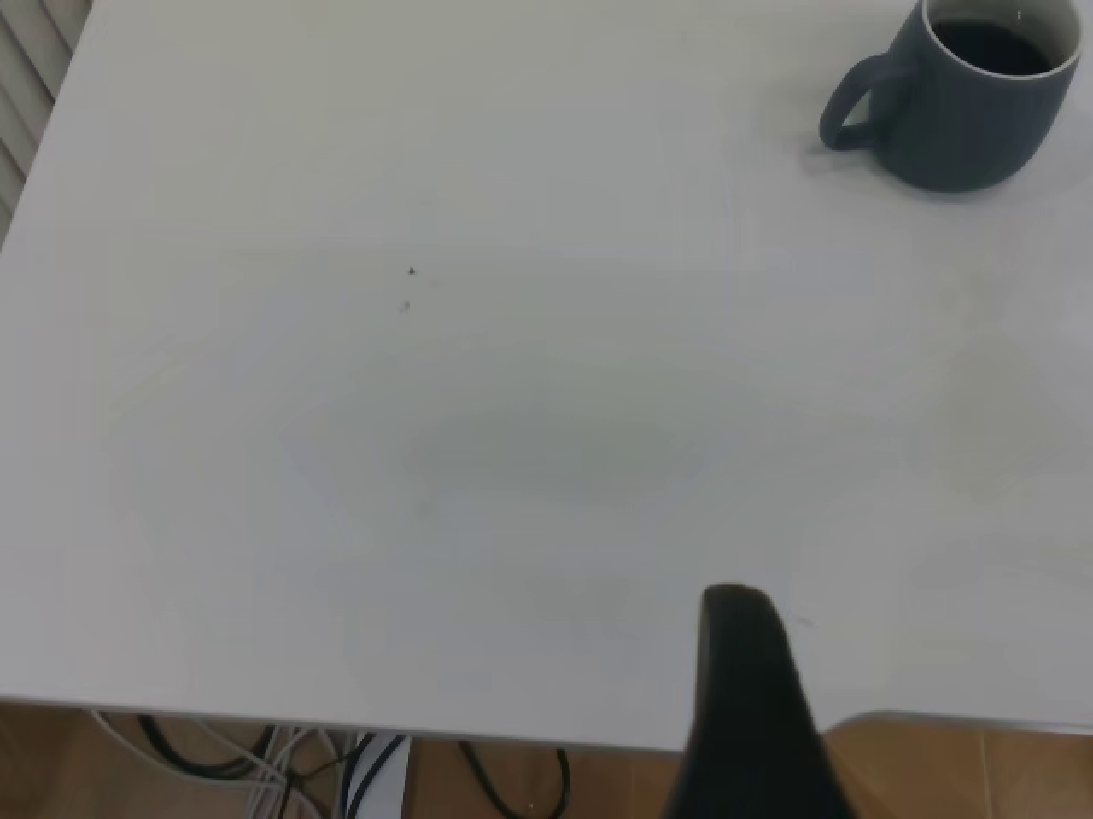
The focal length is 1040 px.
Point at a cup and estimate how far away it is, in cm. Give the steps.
Position in the image: (969, 84)
Edges: (890, 47), (1052, 120)
Size in the image = √((1052 - 890)² + (120 - 47)²) = 178 px
True size ≈ 8.9 cm
Depth = focal length · true size / size in the image = 1040 · 8.9 / 178 = 52.0 cm
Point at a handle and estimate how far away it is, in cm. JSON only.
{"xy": [878, 69], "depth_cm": 52.9}
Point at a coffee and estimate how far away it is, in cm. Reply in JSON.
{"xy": [996, 50], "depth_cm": 55.2}
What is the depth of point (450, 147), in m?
0.60
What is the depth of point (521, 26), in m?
0.65
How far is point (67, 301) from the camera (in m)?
0.56
